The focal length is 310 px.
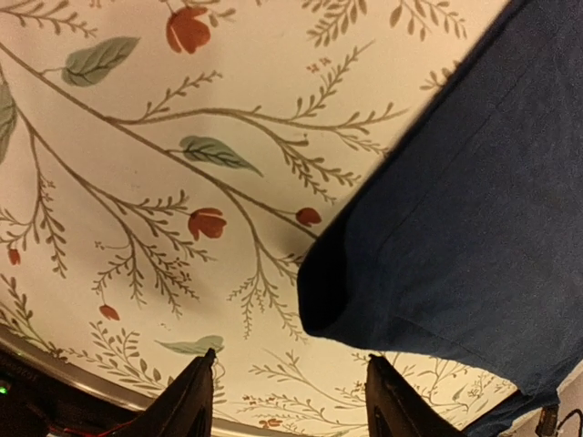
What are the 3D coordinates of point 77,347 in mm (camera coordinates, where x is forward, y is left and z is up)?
(109, 95, -60)

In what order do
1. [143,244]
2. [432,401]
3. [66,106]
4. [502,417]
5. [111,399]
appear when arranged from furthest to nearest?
[502,417], [432,401], [111,399], [143,244], [66,106]

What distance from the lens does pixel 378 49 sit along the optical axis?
0.257ft

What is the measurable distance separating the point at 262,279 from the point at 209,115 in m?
0.059

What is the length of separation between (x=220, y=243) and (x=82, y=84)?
0.213ft

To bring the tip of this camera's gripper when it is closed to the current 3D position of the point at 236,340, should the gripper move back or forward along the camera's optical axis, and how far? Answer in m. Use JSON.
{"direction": "forward", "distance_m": 0.027}

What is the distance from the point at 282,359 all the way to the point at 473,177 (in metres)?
0.112

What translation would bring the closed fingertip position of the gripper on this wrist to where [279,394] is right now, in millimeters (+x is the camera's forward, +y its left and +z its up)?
(53, 5, -45)

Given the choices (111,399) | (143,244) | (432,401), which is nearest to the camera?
(143,244)

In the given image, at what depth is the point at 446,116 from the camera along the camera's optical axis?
3.51 inches

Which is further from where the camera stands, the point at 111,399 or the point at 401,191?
the point at 111,399

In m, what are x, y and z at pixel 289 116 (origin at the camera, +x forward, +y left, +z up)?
(0.083, 0.000, 0.027)

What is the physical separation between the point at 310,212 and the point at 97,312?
0.091 metres

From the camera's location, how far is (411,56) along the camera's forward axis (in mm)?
81

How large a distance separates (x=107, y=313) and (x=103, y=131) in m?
0.071

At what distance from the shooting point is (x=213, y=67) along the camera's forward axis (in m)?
0.074

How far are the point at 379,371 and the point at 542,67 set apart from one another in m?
0.129

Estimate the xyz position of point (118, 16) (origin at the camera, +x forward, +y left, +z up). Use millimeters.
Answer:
(61, 44, 52)

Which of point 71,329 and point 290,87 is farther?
point 71,329

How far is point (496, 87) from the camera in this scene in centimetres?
8.7

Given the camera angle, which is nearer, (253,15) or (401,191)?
(253,15)

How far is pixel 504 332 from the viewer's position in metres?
0.170

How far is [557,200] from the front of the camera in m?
0.122

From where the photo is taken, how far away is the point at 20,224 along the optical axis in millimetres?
80

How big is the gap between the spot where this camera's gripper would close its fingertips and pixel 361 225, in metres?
0.054

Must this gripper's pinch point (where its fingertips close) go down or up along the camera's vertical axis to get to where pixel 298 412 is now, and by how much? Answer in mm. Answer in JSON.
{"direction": "down", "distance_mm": 69}

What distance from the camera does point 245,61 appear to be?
7.4 centimetres
